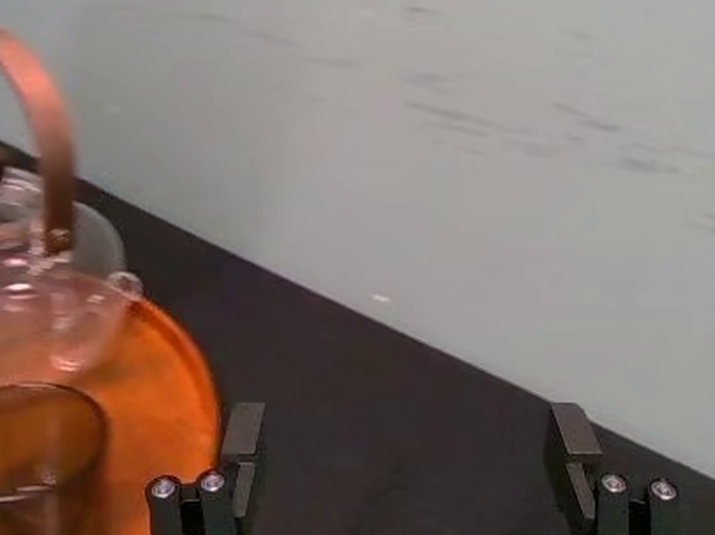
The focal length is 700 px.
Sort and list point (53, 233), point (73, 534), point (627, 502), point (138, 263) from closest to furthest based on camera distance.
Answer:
1. point (627, 502)
2. point (73, 534)
3. point (53, 233)
4. point (138, 263)

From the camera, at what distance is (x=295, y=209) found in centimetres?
53.2

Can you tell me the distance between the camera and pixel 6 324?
0.35 m

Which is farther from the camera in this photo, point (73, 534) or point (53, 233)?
point (53, 233)

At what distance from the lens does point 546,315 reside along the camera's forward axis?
447mm

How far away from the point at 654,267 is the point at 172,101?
0.39 m

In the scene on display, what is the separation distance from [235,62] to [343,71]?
98mm

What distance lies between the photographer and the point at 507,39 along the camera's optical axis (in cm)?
40.2

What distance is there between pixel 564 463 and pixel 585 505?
1.3cm

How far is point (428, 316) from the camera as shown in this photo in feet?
1.63

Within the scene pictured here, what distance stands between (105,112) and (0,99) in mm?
160

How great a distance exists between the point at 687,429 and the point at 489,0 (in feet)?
0.94

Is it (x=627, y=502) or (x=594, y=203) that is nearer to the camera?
(x=627, y=502)

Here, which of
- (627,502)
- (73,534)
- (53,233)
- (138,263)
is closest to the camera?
(627,502)

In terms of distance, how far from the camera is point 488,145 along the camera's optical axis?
431 mm

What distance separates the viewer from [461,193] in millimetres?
452

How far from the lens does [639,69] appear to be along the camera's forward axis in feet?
1.21

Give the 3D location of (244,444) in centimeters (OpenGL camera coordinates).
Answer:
(-2.6, -4.1, -16.7)

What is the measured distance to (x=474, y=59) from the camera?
418mm

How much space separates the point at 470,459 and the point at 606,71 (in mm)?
232

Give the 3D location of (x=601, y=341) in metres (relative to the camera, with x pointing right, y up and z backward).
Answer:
(0.152, -0.046, -0.432)

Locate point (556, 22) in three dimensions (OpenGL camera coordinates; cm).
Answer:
(11.4, 14.0, -38.4)

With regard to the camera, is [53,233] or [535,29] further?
[535,29]
